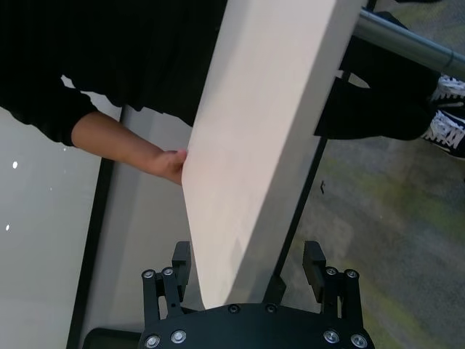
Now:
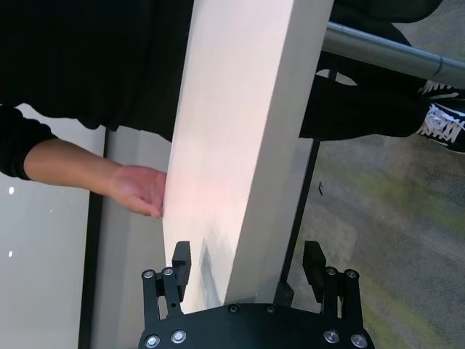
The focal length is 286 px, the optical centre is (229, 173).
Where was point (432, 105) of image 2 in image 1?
[438, 111]
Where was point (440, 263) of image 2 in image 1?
[431, 262]
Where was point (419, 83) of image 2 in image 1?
[429, 87]
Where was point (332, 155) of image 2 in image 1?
[337, 155]
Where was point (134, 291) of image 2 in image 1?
[132, 269]
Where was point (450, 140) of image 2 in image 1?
[453, 146]
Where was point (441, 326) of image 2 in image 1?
[426, 322]
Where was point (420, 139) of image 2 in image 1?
[423, 144]
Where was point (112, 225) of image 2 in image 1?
[118, 202]
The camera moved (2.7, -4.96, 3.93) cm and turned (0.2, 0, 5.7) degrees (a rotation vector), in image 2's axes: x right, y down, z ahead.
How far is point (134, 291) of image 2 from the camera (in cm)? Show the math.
In image 1: (132, 269)
Lens distortion: small
Corrected for the turn = (132, 269) rotated by (-0.2, 0, -5.7) degrees = (142, 279)
Shift in y = 279 - 291 = -12 px
Pixels from centre = 279 - 173 = 106 px
Depth = (focal length * move down - pixels from centre * move ahead) / shift = (286 * (-4.96) - 106 * 3.93) / (-12) = (-1418.56 - 416.58) / (-12) = -1835.14 / (-12) = 152.9 cm
